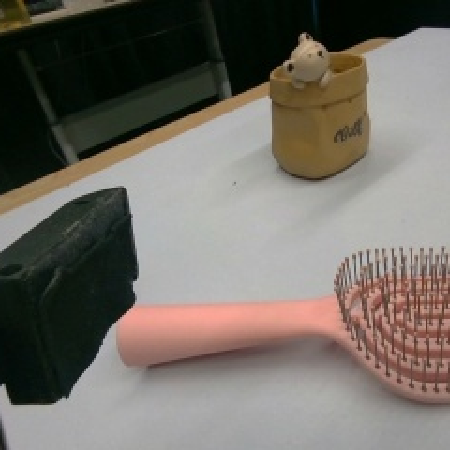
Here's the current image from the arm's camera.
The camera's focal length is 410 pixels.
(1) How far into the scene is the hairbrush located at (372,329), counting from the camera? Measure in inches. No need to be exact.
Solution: Roughly 7in from the viewpoint.
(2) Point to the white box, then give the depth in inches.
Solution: There isn't a white box in this view.
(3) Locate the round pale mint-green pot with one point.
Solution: I don't see the round pale mint-green pot anywhere in the frame.
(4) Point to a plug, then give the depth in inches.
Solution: I can't answer that: there isn't a plug in the photo.
